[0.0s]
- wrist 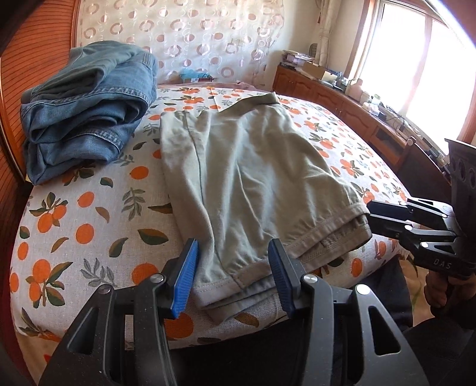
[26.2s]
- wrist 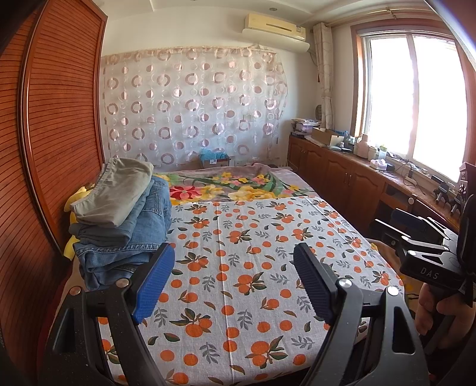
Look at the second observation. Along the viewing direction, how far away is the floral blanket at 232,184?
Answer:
Somewhere near 1301 millimetres.
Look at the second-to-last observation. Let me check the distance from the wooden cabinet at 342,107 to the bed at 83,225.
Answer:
My estimate is 1770 millimetres.
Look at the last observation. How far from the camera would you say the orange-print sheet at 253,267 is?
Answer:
Close to 350 millimetres.
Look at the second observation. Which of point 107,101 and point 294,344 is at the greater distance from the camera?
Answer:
Point 107,101 lies farther out.
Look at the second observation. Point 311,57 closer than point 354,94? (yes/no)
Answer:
no
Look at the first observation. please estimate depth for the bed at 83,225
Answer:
Roughly 123 millimetres.
